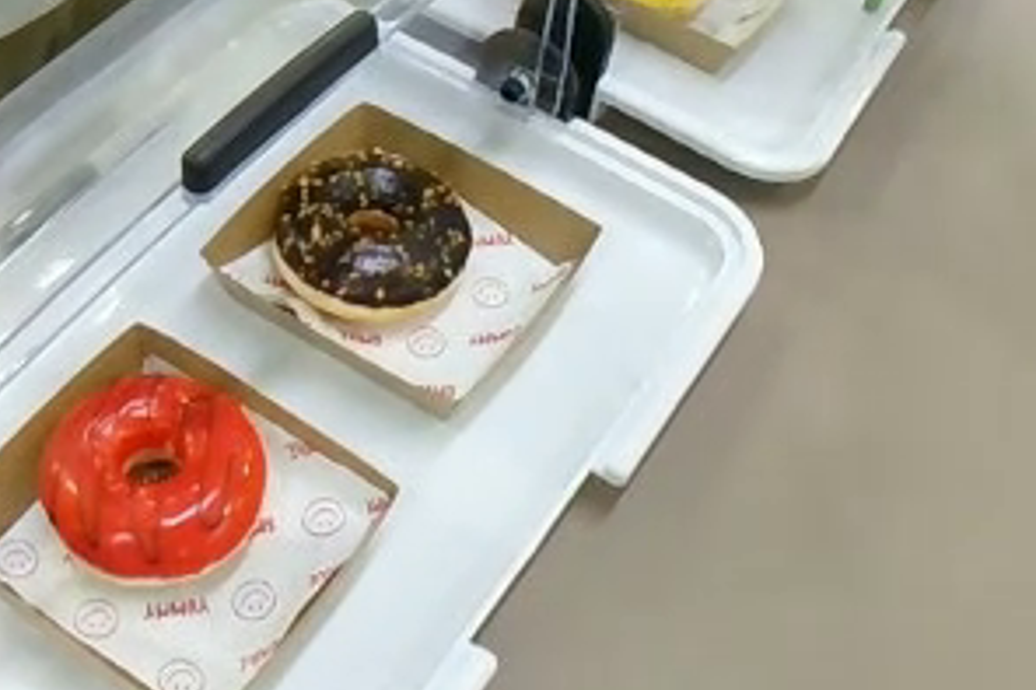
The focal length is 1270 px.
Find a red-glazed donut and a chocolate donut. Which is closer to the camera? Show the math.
Red-glazed donut: pixel (152, 467), depth ≈ 49.7 cm
Chocolate donut: pixel (372, 232), depth ≈ 57.6 cm
Comparison: 49.7 < 57.6
Closer: red-glazed donut
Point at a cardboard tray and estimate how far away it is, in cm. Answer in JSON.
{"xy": [526, 211], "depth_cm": 60.9}
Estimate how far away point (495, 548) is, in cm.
52.8
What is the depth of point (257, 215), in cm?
57.7
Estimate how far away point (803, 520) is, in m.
0.567
